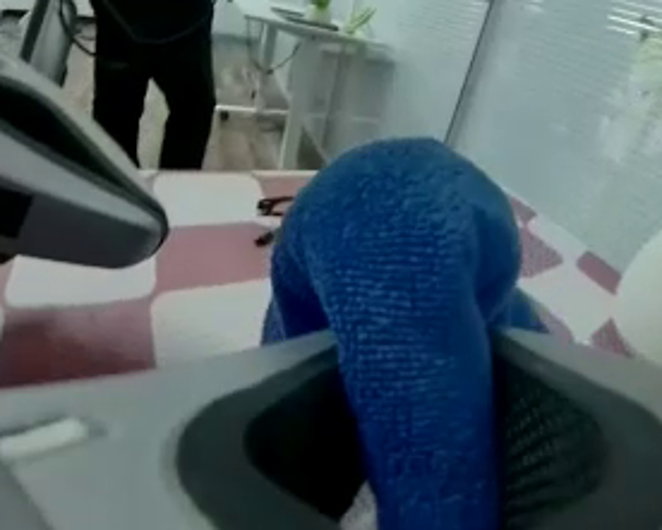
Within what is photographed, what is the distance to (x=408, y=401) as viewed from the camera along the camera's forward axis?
82 mm

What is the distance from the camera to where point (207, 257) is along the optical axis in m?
0.26

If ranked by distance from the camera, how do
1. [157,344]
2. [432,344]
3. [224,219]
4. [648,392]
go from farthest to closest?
[224,219]
[157,344]
[432,344]
[648,392]

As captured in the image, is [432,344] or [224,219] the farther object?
[224,219]

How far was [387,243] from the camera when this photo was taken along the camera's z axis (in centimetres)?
8.2

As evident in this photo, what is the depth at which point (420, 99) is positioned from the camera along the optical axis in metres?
1.20

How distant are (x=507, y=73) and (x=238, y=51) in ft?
9.73

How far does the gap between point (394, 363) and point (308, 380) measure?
0.76 inches

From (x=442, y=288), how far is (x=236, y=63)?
3.51 m

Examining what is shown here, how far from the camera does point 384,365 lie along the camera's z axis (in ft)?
0.27

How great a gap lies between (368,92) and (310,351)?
168.1 cm

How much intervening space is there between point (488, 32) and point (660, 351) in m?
1.03

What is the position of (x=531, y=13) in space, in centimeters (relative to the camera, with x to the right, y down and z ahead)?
(51.4, -65.7, 69.4)

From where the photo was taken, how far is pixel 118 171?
147mm

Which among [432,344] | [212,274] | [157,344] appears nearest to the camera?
[432,344]

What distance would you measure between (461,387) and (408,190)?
0.155ft

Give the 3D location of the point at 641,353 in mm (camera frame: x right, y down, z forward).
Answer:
(219, 84, 213)

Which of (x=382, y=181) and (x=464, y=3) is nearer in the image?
(x=382, y=181)

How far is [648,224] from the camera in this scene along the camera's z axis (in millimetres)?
569

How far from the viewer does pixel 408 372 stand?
3.21 inches

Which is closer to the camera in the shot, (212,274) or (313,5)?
(212,274)

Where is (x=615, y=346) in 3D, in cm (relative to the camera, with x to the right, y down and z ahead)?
(21.1, 7.9, 23.4)

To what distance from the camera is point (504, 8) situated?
76.9 cm
